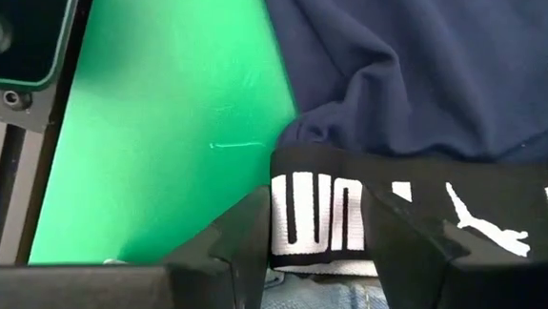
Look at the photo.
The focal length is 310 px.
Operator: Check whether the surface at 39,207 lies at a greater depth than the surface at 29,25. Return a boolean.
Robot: true
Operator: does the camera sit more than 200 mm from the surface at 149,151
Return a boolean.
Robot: false
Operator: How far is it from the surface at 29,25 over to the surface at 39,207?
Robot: It comes to 70 mm.
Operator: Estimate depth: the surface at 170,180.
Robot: It's roughly 121 mm from the lens.
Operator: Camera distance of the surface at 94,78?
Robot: The surface at 94,78 sits about 113 mm away.
